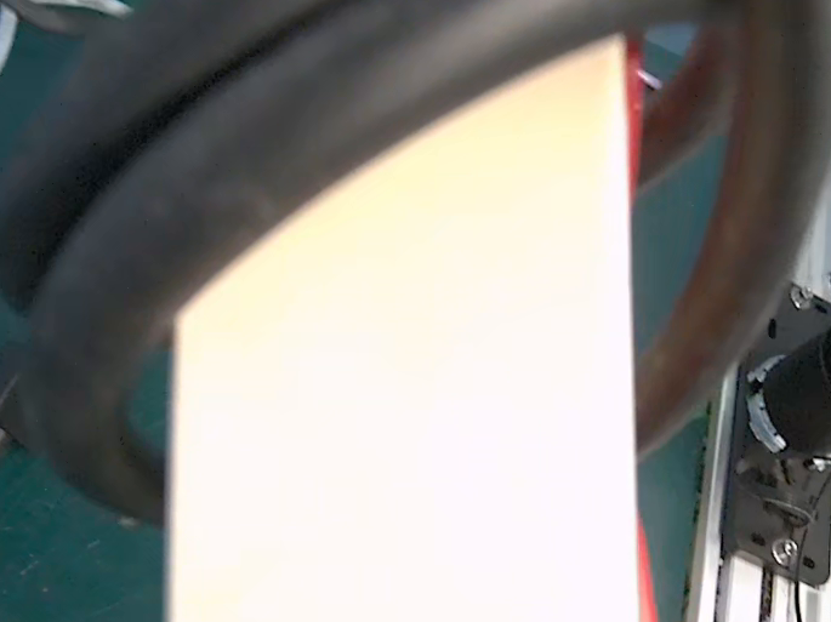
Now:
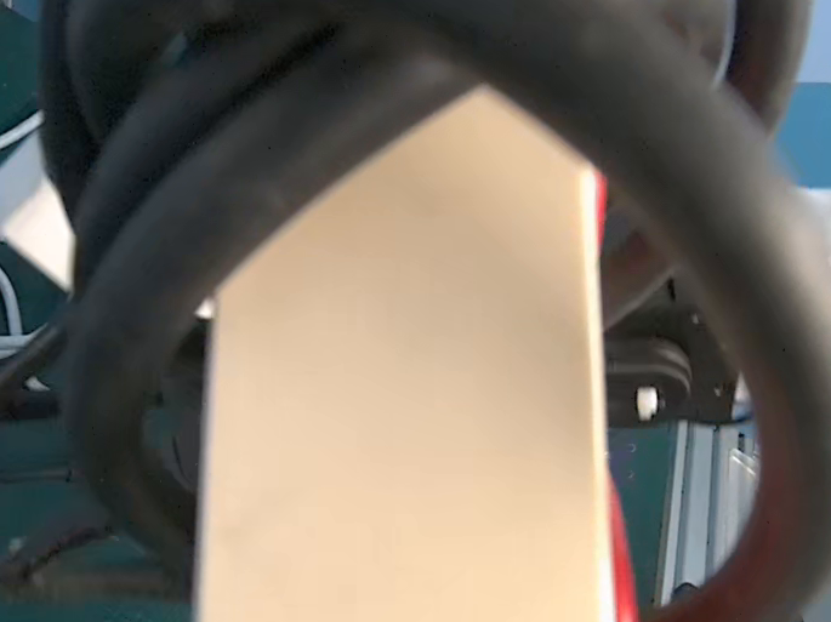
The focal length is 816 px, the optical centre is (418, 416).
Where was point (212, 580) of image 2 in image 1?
moved
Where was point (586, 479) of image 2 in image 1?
moved
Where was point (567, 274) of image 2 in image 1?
moved
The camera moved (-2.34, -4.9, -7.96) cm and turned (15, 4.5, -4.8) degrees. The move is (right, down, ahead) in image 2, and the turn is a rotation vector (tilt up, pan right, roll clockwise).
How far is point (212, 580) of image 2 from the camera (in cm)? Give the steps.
Same point in image 1: it moved, so can't triangulate
Depth ≈ 5.7 cm
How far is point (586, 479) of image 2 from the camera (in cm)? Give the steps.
Same point in image 1: it moved, so can't triangulate
Depth ≈ 5.8 cm
